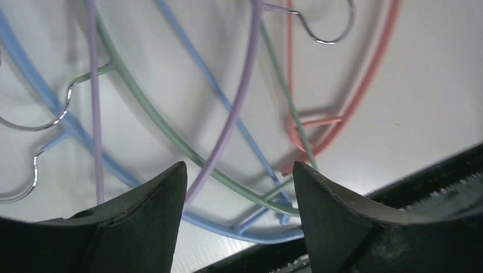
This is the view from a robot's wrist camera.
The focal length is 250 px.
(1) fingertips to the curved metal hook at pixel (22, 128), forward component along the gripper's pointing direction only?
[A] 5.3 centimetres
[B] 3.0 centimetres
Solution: [B] 3.0 centimetres
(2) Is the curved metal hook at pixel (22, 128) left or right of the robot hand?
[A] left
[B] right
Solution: [A] left
